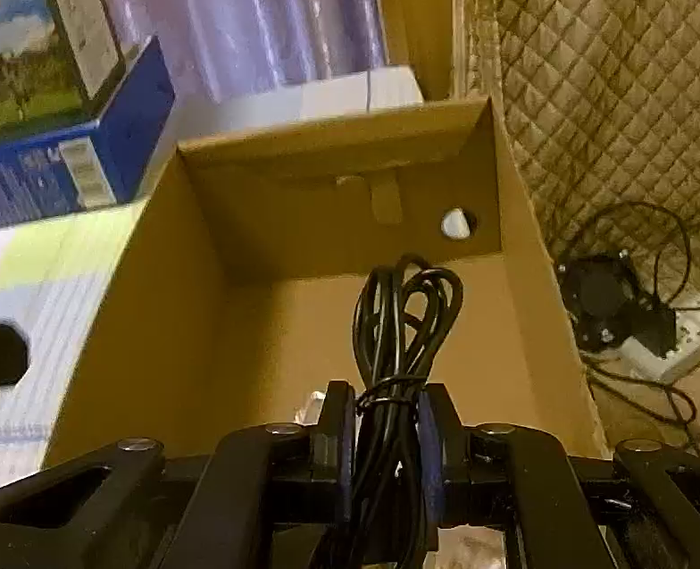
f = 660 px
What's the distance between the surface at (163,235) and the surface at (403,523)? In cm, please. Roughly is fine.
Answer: Close to 31 centimetres.
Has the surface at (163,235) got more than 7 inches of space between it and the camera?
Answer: yes
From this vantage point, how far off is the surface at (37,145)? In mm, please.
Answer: Around 573 millimetres.
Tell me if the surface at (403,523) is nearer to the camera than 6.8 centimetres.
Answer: no
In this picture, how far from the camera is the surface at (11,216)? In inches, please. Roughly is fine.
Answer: 25 inches from the camera.
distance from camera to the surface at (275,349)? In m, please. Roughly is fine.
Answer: Roughly 0.45 metres from the viewpoint.
